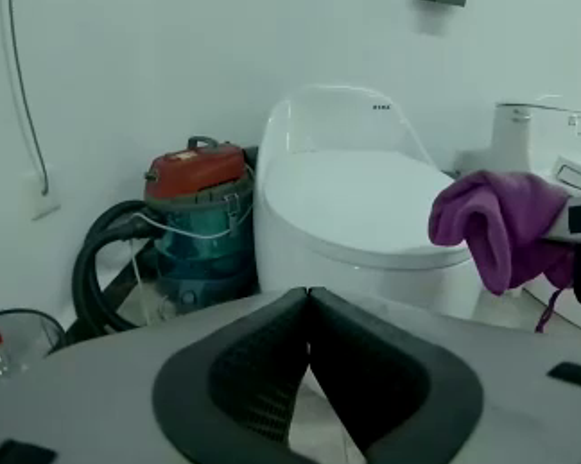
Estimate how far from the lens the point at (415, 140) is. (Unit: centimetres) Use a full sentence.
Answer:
The point at (415, 140) sits 63.2 cm from the camera.
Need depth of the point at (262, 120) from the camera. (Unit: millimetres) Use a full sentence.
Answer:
Measured from the camera, the point at (262, 120) is 968 mm away.
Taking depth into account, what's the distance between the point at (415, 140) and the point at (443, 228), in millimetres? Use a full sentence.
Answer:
Measured in 3D, the distance from the point at (415, 140) to the point at (443, 228) is 517 mm.
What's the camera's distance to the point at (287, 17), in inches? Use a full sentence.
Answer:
Seen from the camera, the point at (287, 17) lies at a depth of 30.8 in.
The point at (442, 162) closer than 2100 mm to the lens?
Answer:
yes
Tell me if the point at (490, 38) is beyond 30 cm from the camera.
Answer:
yes
